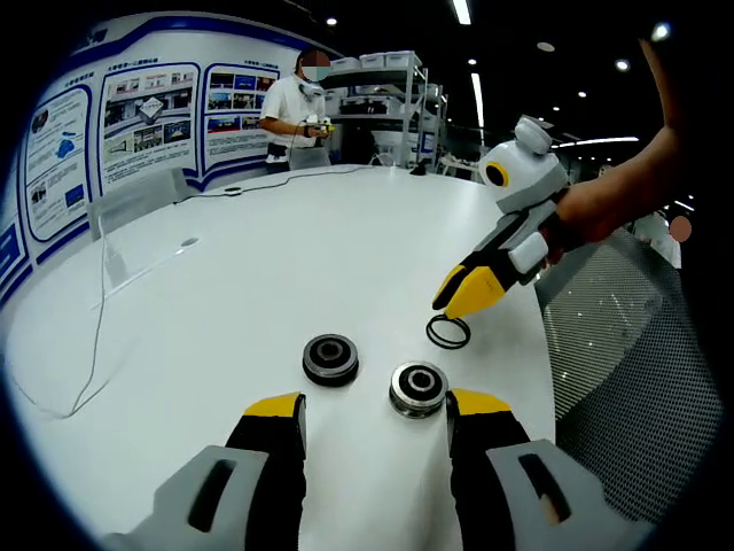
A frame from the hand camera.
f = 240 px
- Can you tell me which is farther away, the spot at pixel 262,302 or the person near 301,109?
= person near 301,109
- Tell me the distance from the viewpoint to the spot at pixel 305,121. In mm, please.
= 1290
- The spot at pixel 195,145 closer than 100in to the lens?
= yes
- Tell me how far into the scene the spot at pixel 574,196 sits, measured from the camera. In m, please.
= 0.155
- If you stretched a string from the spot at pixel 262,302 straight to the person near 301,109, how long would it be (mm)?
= 1559
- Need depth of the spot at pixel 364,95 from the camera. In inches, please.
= 79.2
